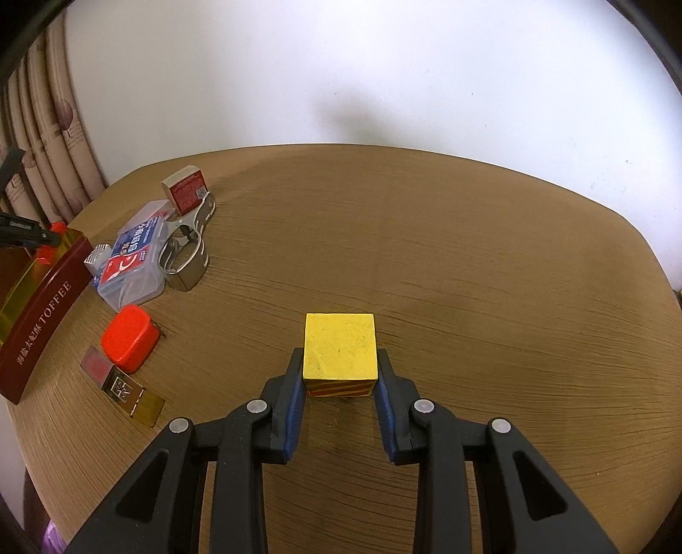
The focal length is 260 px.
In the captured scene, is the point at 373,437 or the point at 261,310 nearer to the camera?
the point at 373,437

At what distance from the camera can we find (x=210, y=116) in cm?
38.1

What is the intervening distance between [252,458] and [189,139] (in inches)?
23.87

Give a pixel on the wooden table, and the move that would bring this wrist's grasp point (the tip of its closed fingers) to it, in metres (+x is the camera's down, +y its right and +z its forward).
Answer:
(469, 264), offset (-0.053, 0.093, 0.043)

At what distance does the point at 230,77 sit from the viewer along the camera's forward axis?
314 mm

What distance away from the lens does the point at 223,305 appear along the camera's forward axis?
0.166 m

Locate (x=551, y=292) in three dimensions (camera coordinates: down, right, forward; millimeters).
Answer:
(3, 160, 148)

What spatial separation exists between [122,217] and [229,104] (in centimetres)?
27.1

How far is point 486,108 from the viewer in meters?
0.253

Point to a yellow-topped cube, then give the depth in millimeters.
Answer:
[340,347], 100 millimeters

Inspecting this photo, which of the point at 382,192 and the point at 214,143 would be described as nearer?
the point at 382,192

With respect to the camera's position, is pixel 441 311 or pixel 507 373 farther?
pixel 441 311

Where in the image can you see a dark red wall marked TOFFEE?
(42,315)

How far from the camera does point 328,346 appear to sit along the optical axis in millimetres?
101

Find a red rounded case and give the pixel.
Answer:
(130, 336)

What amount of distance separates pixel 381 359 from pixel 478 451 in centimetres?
5.4

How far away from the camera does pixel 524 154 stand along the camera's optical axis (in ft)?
0.901

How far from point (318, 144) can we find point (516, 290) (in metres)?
0.342

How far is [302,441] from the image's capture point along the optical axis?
10.8 cm

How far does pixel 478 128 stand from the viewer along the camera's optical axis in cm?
27.9

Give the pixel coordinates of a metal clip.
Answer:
(187, 251)

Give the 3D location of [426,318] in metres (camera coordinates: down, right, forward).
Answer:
(0.018, 0.051, 0.148)
